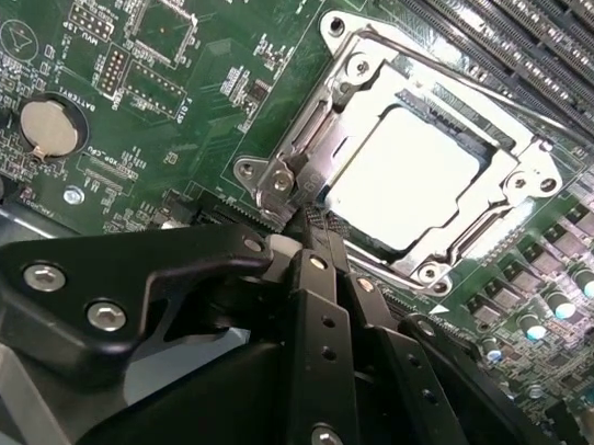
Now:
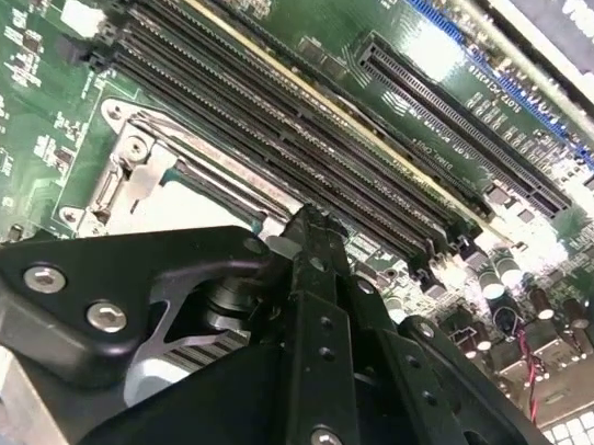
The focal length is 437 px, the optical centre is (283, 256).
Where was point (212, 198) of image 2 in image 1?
[440, 129]
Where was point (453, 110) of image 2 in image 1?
out of view
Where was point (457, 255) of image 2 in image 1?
out of view
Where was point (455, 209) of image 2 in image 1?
out of view
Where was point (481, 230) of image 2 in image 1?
out of view
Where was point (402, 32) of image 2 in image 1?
out of view
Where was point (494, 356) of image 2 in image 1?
out of view
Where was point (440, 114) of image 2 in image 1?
out of view
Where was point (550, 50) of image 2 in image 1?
out of view
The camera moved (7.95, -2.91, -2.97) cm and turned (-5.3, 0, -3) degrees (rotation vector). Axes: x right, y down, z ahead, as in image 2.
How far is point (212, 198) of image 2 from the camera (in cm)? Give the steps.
In image 1: (440, 129)
Lens distortion: small
With the camera's turn undone = (440, 129) rotated by (5.3, 0, 3) degrees = (453, 93)
Disparity in x = 453 - 212 = 241 px
Pixels from centre = 453 - 283 = 170 px
Depth = (focal length * move right - pixels from centre * move ahead) / disparity = (437 * 7.95 - 170 * (-2.97)) / 241 = (3474.15 - (-504.9)) / 241 = 3979.05 / 241 = 16.5 cm
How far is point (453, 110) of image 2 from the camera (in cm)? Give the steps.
In image 1: out of view, so can't triangulate
Depth ≈ 13.2 cm
